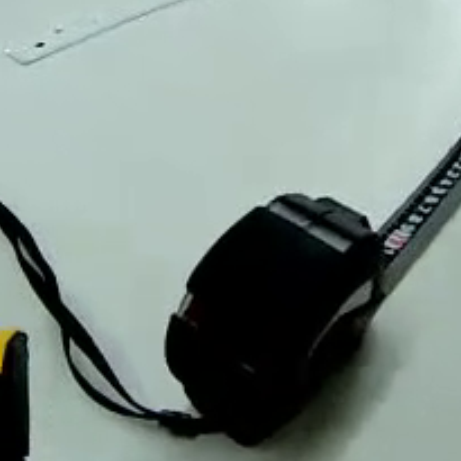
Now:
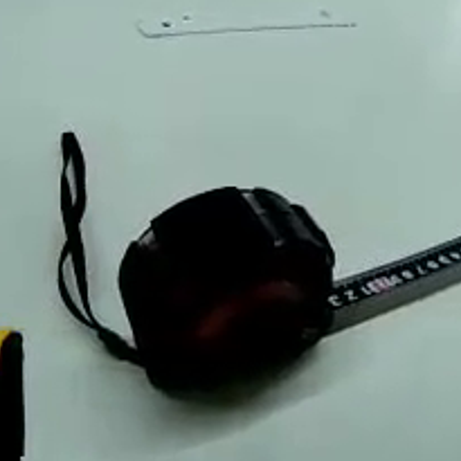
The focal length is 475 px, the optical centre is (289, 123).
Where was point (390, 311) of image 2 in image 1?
[416, 262]
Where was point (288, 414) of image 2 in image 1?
[386, 407]
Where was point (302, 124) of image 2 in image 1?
[227, 103]
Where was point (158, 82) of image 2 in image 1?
[58, 110]
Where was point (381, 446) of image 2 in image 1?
out of view
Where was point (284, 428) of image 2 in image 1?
[390, 422]
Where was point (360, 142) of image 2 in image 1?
[293, 101]
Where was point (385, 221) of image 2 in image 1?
[360, 173]
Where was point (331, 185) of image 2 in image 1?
[290, 156]
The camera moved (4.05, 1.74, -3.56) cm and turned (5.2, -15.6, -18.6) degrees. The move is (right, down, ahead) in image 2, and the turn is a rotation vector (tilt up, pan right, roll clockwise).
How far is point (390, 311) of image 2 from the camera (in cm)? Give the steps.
Match in image 1: (416, 262)
Lens distortion: too large to triangulate
Depth ≈ 24.1 cm
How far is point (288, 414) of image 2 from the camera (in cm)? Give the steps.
Match in image 1: (386, 407)
Lens distortion: too large to triangulate
Depth ≈ 18.1 cm
